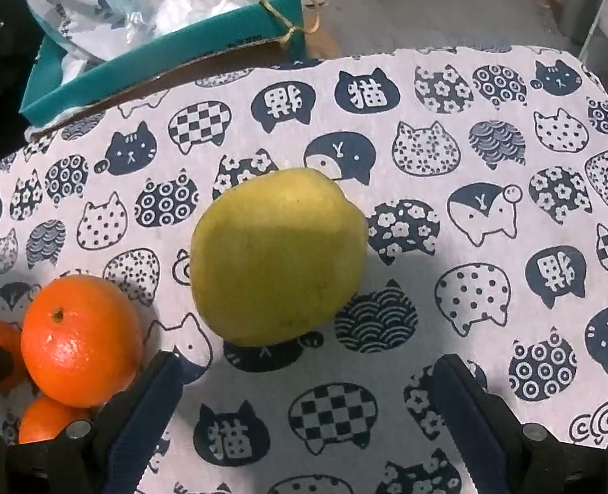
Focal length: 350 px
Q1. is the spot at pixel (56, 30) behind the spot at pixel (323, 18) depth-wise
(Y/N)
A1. N

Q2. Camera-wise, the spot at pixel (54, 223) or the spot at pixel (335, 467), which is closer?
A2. spot at pixel (335, 467)

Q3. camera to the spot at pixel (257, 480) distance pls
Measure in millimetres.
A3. 140

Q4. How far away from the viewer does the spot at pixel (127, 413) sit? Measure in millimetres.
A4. 75

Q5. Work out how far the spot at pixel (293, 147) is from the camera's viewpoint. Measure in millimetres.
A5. 197

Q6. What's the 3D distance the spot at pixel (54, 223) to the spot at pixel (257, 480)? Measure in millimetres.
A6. 208

